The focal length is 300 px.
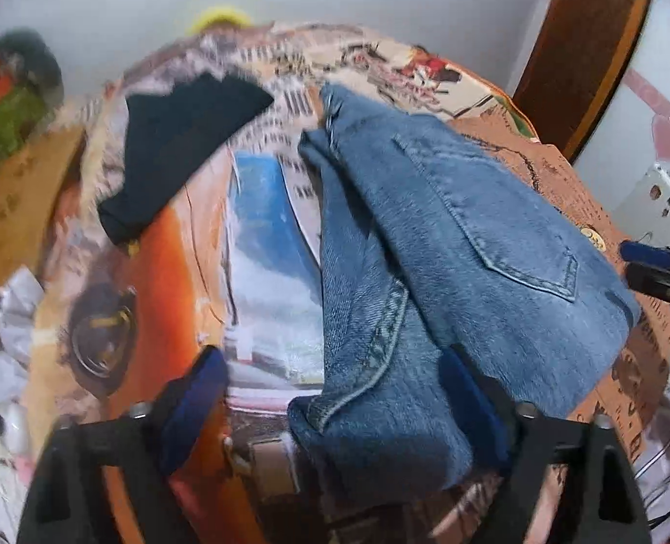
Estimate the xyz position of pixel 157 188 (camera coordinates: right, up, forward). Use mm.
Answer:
(-198, 93, 283)

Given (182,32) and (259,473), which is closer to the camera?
(259,473)

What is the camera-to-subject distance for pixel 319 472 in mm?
96

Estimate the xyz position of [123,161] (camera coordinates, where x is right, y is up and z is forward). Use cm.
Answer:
(-31.5, 16.5, 34.1)

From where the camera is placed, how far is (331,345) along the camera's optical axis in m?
0.130

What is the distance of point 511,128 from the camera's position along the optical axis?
1.462ft

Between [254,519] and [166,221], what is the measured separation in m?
0.241

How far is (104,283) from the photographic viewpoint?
9.80 inches

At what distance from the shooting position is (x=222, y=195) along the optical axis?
0.704 feet

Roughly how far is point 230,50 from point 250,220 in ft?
1.960

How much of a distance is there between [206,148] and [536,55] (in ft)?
8.026

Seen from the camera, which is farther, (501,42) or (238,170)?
(501,42)

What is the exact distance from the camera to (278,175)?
22.1cm

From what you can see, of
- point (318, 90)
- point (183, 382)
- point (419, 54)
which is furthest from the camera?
point (419, 54)

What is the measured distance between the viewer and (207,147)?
11.15 inches

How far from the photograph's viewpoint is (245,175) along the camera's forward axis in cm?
22.3

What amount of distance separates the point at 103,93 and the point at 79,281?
73.2 centimetres

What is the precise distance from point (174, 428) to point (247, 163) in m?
0.221

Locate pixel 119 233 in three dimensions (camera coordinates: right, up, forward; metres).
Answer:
(-0.251, 0.044, 0.281)

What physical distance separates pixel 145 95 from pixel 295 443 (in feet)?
1.872

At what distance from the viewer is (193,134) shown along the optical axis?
30.1 cm

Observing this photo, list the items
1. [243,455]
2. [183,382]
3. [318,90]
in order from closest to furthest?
[183,382] < [243,455] < [318,90]
